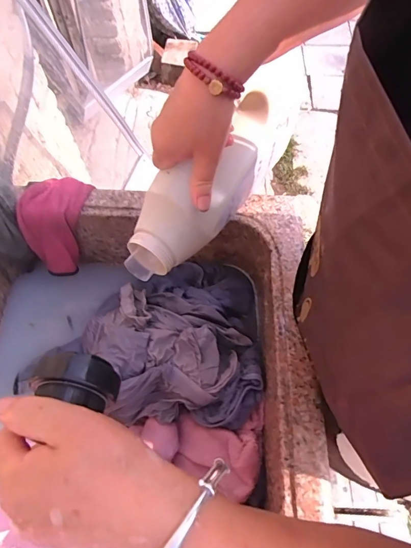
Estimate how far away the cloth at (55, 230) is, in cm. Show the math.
Opposite edges: (56, 178), (57, 275)
True span ≈ 15.9 cm
Span in pixels = √((57 - 56)² + (275 - 178)²) = 97 px
Focal length ≈ 370 px
Depth = focal length × true span / span in pixels = 370 × 15.9 / 97 = 60.6 cm
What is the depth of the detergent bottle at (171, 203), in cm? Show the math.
Opposite edges: (240, 137), (131, 273)
True span ≈ 19.6 cm
Span in pixels = √((240 - 131)² + (273 - 137)²) = 174 px
Depth = focal length × true span / span in pixels = 370 × 19.6 / 174 = 41.7 cm
